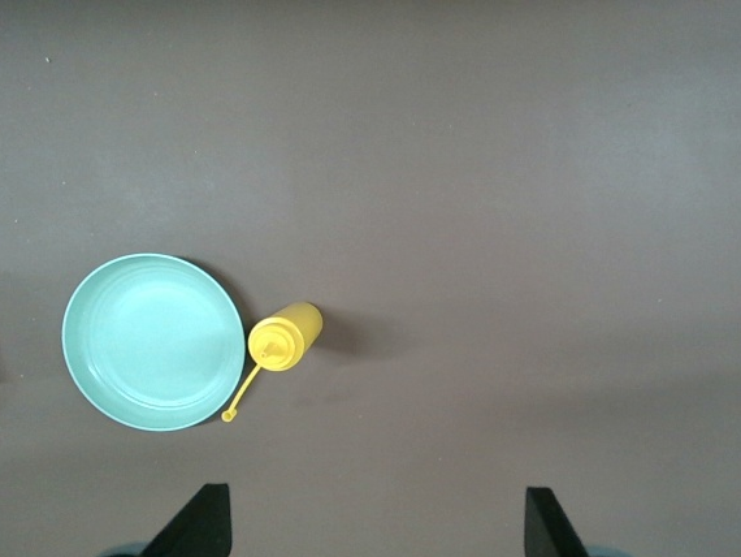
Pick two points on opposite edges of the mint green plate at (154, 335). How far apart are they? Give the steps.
Real size ≈ 19.6 cm
Edge pixels: (154, 254), (154, 430)
Apparent size = 430 - 254 = 176 px
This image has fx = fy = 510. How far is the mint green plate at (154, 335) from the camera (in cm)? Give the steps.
Distance from the camera = focal length · real size / apparent size = 510 · 19.6 / 176 = 56.8 cm
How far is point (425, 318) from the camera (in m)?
0.571
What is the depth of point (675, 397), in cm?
59.2
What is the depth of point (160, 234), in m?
0.554
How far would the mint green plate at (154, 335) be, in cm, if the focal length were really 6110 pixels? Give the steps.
Distance from the camera = focal length · real size / apparent size = 6110 · 19.6 / 176 = 680.4 cm
